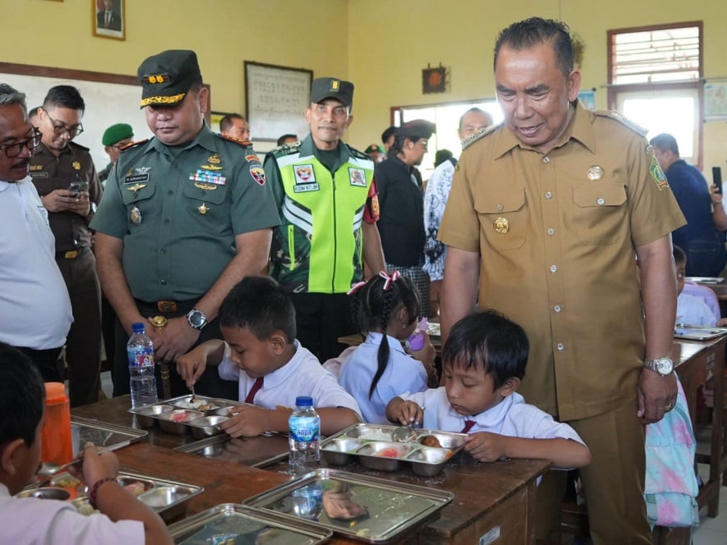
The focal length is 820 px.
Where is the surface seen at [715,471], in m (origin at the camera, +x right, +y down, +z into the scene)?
(1.49, 0.84, 3.47)

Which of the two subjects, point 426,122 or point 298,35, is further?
point 298,35

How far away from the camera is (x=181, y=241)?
2.55m

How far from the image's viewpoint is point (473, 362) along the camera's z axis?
1993 millimetres

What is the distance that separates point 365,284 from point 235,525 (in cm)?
154

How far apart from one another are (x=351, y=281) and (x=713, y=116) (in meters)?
5.06

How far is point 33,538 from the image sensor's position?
42.8 inches

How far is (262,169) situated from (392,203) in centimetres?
235

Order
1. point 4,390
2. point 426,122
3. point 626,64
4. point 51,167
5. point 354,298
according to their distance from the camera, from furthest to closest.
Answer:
point 626,64 → point 426,122 → point 51,167 → point 354,298 → point 4,390

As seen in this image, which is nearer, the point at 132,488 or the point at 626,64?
the point at 132,488

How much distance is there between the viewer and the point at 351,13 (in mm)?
9133

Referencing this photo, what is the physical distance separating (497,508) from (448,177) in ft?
11.6

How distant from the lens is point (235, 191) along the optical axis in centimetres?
262

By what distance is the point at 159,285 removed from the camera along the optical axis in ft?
8.41

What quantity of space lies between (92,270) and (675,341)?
2889 millimetres

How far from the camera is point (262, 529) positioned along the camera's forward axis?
4.33ft

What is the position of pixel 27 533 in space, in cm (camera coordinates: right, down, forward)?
(-44, 35, 109)

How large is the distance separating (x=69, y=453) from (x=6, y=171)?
3.51ft

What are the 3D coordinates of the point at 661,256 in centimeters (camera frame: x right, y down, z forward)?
(73, -4, 200)

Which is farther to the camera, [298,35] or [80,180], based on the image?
[298,35]

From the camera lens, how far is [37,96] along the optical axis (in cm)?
597

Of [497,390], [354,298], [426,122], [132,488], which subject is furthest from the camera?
[426,122]

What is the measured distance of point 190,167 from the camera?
259cm
